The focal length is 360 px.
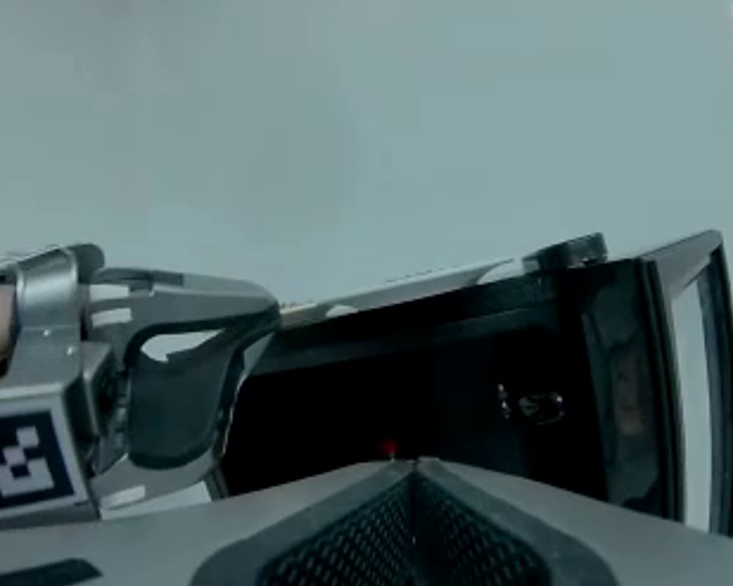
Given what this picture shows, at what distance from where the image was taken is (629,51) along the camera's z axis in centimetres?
40.9

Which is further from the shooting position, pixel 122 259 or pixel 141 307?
pixel 122 259

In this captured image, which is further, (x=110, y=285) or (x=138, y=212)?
(x=138, y=212)

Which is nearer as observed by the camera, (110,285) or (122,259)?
(110,285)

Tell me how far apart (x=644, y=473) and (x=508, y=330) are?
0.381 feet

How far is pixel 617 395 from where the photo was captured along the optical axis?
0.513 feet

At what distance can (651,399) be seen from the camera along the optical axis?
14.2 cm

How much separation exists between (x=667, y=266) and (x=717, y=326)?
319mm

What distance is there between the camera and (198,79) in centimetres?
76.1

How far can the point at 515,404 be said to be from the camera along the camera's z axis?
0.265 m

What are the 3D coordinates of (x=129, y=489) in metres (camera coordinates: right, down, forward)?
(-0.107, 0.086, 0.137)

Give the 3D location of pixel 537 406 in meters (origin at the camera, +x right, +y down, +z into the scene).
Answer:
(0.129, 0.089, 0.250)

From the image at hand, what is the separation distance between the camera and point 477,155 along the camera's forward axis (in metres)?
0.534

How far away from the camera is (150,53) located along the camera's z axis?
82.8cm

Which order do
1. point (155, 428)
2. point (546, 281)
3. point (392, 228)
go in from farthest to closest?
point (392, 228)
point (546, 281)
point (155, 428)

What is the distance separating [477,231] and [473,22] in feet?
1.210

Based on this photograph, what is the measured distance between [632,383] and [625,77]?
54.1 centimetres

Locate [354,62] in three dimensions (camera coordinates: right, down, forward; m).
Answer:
(-0.031, -0.428, 0.603)

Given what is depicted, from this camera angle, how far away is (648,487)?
14.6 cm

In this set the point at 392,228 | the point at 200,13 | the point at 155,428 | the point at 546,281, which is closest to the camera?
the point at 155,428

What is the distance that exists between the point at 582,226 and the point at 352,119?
0.437 meters

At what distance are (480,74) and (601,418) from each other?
558 mm

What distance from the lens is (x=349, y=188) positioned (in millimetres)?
632
